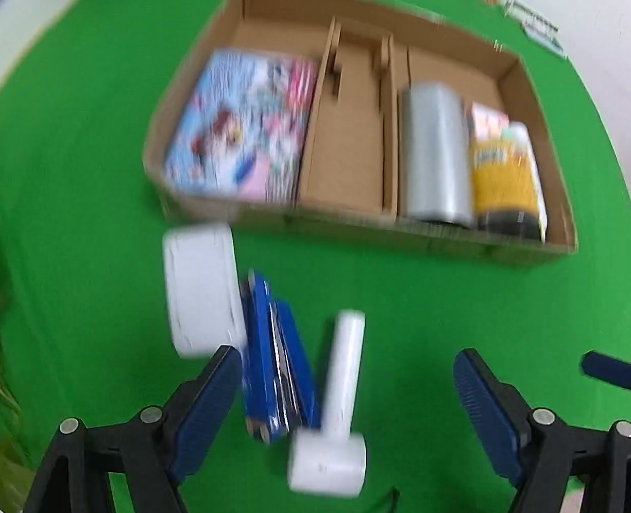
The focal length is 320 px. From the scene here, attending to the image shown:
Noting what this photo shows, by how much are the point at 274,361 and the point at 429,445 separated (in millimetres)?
189

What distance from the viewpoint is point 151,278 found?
27.9 cm

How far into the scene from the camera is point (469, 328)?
0.31m

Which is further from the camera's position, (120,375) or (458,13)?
(458,13)

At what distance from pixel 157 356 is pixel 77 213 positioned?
0.624ft

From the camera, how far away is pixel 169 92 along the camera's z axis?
0.25 meters

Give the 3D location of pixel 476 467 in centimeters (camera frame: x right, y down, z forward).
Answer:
(17.8, 24.4, 26.8)

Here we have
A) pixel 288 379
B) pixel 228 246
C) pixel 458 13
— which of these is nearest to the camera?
pixel 288 379

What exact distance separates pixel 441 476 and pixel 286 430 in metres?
0.19

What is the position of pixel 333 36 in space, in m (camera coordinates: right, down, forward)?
(0.015, -0.265, 0.315)

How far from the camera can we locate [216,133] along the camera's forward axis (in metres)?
0.29

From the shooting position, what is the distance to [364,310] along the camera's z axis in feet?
0.98

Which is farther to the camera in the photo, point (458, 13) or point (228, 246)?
point (458, 13)

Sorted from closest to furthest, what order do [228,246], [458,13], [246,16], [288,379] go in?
[288,379], [228,246], [246,16], [458,13]

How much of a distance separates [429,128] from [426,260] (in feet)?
0.45

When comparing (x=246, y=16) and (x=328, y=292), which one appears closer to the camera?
(x=328, y=292)

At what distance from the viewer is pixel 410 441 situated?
0.886ft

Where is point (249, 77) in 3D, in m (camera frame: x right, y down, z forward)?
(-0.078, -0.198, 0.308)

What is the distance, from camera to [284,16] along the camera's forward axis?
14.82 inches

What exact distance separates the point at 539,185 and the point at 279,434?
40.4cm

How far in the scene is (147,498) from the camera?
0.152 feet

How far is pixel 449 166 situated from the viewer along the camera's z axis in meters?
0.26

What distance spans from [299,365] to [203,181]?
181mm
